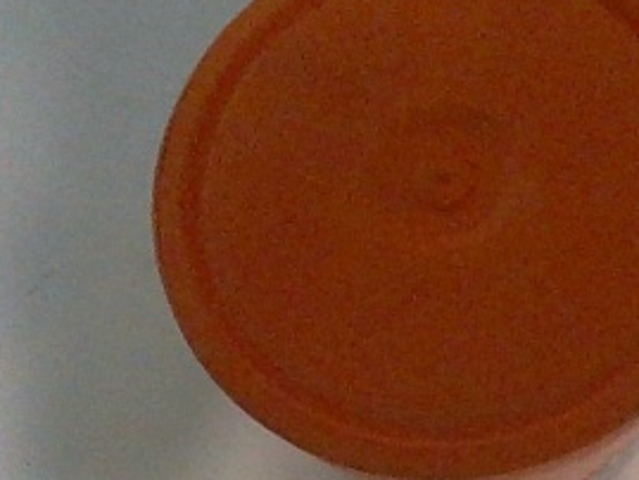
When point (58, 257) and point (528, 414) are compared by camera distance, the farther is point (58, 257).
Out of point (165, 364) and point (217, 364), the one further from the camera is point (165, 364).
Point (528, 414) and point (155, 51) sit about 13.2 cm from each other.
